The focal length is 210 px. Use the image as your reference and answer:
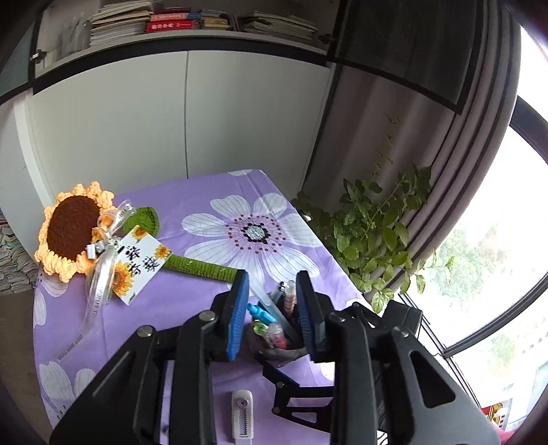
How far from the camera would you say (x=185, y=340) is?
2.48 inches

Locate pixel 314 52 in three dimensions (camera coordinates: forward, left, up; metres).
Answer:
(0.566, -0.142, 0.621)

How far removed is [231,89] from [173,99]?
17.9cm

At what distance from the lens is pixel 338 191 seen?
88.3cm

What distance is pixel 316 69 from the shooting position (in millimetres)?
604

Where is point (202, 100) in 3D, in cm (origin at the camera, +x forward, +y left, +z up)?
(51.9, 21.4, 36.5)

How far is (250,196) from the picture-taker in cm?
45.7

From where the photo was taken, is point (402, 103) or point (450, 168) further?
point (402, 103)

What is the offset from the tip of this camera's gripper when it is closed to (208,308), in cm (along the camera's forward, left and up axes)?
(13.6, 9.3, -8.3)

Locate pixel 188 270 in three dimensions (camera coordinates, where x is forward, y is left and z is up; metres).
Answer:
(0.285, 0.127, -0.069)

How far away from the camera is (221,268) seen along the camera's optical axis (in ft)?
0.968

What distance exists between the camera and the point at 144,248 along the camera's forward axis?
27.6 centimetres

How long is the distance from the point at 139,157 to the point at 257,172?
38.1cm

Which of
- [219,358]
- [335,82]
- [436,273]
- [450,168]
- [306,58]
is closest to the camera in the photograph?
[219,358]

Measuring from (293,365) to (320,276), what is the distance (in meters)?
0.156

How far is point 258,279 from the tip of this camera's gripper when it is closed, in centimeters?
19.5

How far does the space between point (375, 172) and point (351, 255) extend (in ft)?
0.804

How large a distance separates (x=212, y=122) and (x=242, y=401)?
685 mm

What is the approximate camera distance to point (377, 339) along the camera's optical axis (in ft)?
0.218

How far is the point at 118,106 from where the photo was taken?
38.6 centimetres

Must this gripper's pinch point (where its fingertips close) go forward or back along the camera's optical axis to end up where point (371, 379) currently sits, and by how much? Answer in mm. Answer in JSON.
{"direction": "back", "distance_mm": 87}

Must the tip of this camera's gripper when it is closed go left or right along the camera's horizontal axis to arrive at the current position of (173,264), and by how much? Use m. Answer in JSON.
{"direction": "left", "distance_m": 0.150}

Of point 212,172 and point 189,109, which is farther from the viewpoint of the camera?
point 212,172

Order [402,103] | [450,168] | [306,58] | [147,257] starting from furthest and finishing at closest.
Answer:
[306,58], [402,103], [450,168], [147,257]

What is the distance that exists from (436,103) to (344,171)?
483 mm

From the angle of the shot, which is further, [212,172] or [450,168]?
[212,172]

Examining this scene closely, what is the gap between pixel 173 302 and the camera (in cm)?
25.9
